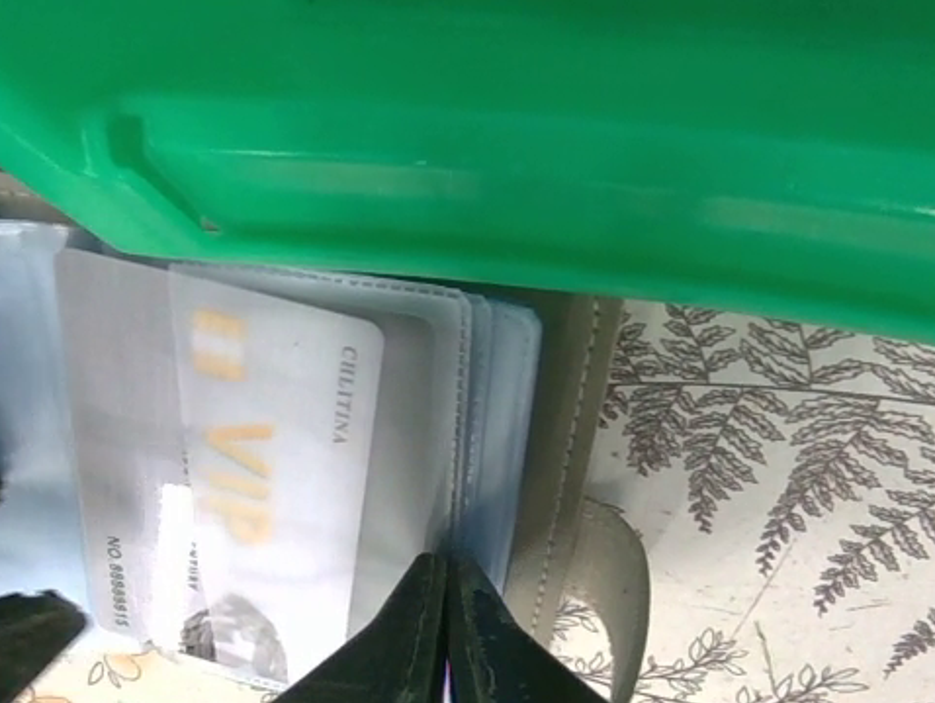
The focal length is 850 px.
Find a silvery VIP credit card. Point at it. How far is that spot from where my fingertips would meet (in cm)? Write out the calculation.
Where the fingertips would meet: at (447, 574), depth ~ 14.9 cm
Silvery VIP credit card: at (222, 373), depth ~ 13.6 cm
Forward = object depth - fingertip depth = 13.6 - 14.9 = -1.3 cm
Right of the fingertips ~ -3.6 cm
Down from the fingertips ~ -3.4 cm
Straight-line distance = sqrt(forward**2 + right**2 + down**2) = sqrt((-1.3)**2 + (-3.6)**2 + (-3.4)**2) = 5.1 cm
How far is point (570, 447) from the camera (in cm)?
13.7
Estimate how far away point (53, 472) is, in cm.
15.3
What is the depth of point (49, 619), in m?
0.139
